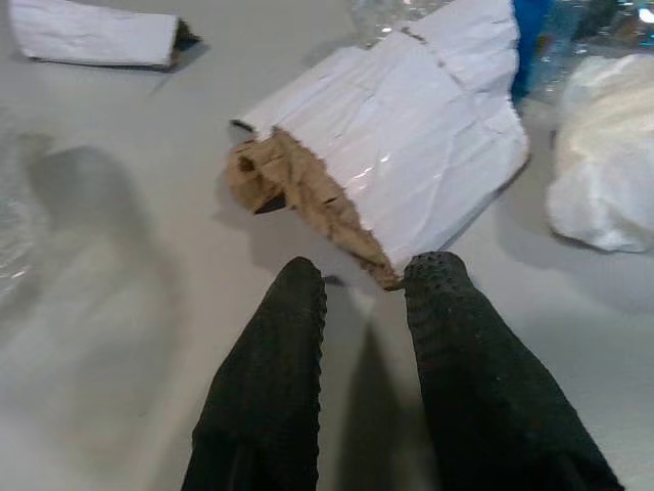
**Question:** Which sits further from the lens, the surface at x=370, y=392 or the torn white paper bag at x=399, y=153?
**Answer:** The torn white paper bag at x=399, y=153

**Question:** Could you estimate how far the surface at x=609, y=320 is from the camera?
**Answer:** 3.7in

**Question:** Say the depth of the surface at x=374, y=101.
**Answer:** 4.8in

